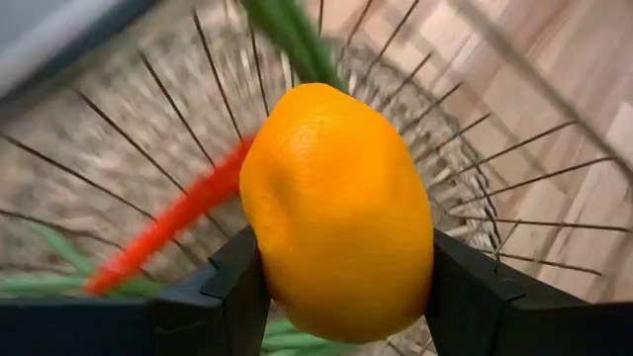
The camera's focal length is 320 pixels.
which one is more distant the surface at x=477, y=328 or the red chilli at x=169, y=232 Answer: The red chilli at x=169, y=232.
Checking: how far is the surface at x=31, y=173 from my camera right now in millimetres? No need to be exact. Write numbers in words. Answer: Two hundred twenty-six millimetres.
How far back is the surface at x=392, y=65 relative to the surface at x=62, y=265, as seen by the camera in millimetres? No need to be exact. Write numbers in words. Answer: Eighty-four millimetres.
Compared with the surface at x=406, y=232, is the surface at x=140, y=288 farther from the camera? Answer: Yes.
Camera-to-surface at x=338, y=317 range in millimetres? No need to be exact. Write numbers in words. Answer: Seventy-seven millimetres.
